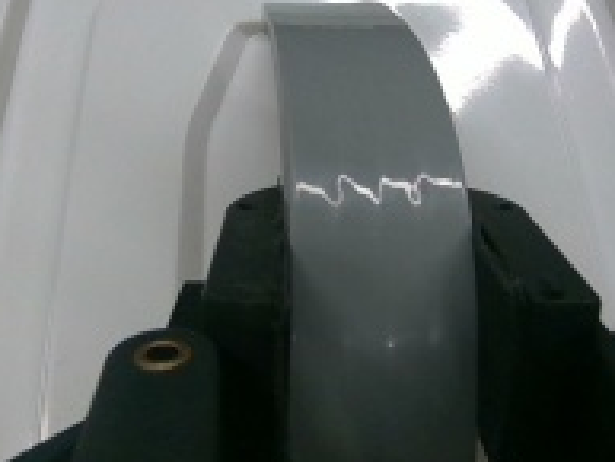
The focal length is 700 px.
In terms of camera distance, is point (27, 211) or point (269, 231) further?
point (27, 211)

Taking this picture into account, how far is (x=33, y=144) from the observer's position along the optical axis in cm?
15.8

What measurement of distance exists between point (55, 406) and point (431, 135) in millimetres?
79

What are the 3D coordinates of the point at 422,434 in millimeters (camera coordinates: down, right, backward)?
(23, 13, -81)

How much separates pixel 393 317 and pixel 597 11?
11.5 cm

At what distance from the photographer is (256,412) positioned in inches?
2.98

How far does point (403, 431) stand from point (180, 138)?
9.4cm

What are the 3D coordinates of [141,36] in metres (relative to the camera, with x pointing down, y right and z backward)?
(-0.047, -0.040, -0.166)

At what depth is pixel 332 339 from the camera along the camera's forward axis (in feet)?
0.26

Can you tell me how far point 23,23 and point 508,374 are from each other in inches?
5.81

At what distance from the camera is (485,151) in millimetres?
141

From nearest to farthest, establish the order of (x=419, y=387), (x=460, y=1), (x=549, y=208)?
(x=419, y=387) < (x=549, y=208) < (x=460, y=1)

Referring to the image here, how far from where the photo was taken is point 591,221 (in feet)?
0.42

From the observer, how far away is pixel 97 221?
0.14 meters

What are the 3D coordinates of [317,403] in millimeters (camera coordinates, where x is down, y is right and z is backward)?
(19, 1, -79)

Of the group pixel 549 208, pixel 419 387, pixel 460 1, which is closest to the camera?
pixel 419 387

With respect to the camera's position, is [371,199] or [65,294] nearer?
[371,199]

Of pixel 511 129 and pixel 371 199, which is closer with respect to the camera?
pixel 371 199

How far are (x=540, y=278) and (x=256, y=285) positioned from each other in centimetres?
3.1

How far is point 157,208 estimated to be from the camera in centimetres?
14.3

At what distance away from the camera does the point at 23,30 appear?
16.9 cm

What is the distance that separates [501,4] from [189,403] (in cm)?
13.2

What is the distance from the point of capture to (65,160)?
0.15 metres
